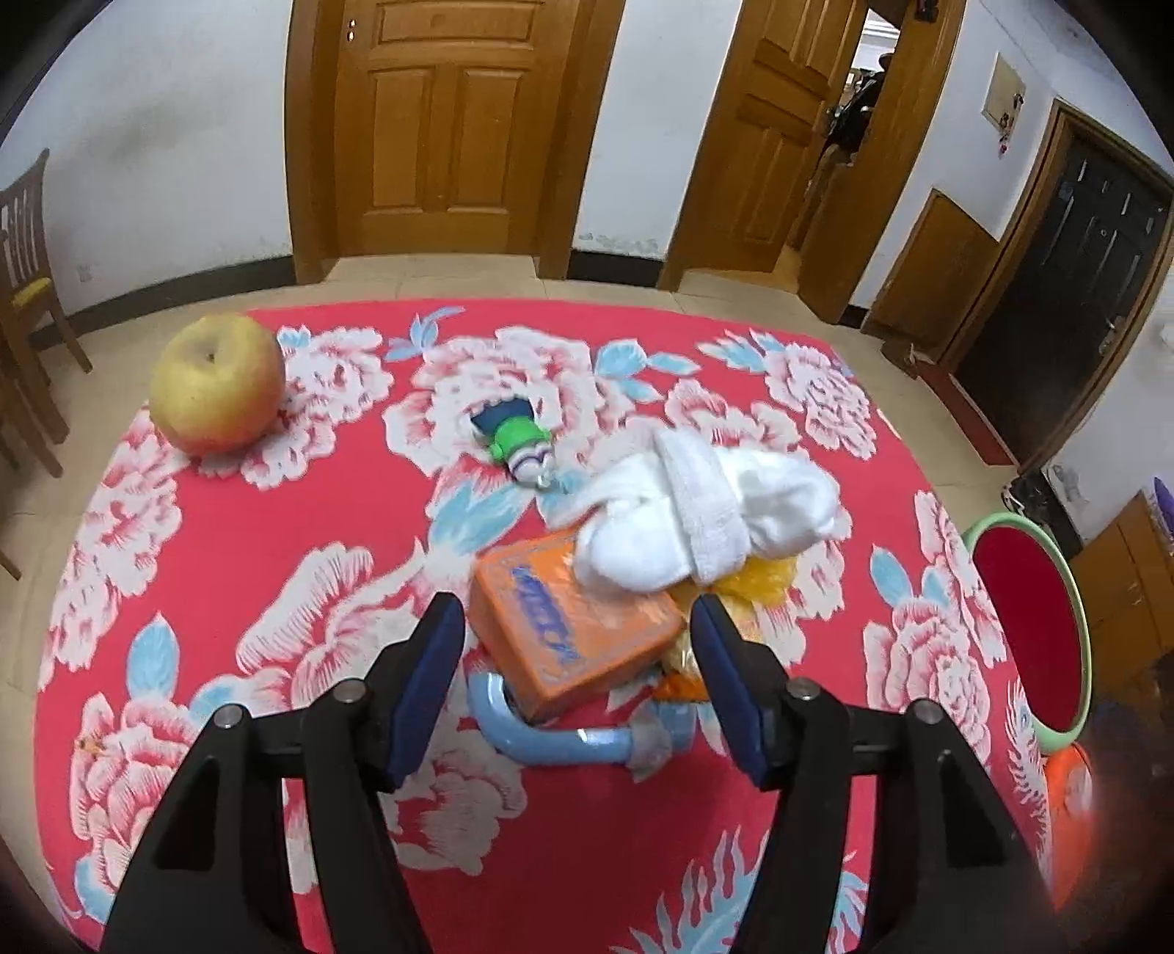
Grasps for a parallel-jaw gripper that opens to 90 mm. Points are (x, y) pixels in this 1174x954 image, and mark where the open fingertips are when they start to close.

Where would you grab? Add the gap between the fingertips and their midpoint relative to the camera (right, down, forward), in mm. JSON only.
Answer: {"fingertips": [[467, 467], [564, 438]], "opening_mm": 49, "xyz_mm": [-29, -16, 204]}

